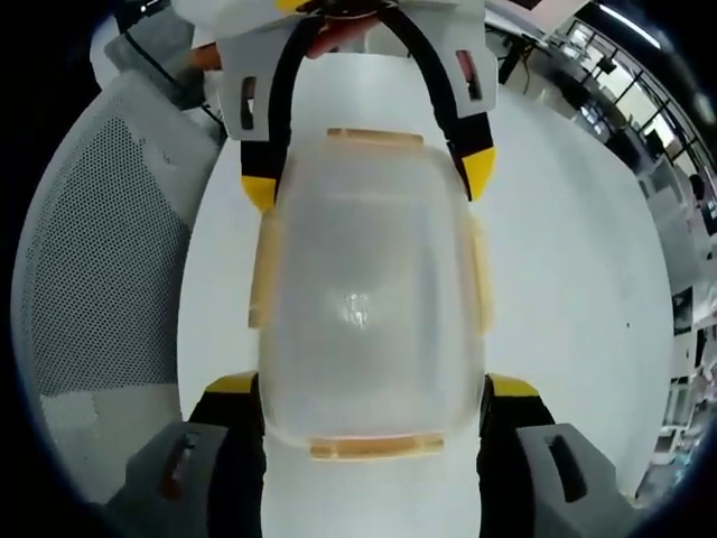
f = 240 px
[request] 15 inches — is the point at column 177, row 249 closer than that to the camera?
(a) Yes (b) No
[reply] a
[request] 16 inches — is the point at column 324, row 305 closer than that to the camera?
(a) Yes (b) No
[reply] a
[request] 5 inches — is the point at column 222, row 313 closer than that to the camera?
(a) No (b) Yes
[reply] a
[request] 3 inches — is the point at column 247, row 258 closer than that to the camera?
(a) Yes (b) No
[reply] b
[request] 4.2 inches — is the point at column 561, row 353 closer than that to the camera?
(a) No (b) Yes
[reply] a
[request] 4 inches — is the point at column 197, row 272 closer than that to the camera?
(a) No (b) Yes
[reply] a
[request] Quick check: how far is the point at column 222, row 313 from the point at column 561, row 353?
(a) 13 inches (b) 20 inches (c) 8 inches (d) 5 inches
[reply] a
